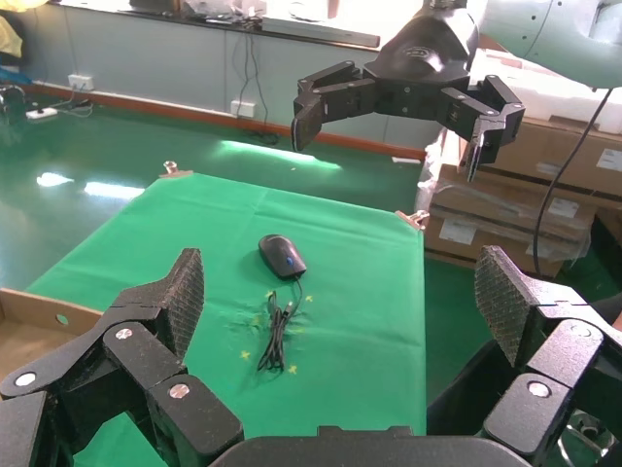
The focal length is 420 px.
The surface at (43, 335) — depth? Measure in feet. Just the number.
1.9
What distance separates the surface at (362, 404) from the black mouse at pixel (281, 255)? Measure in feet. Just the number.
1.0
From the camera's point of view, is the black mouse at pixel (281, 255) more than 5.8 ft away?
nope
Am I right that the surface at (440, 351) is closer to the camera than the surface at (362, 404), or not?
nope
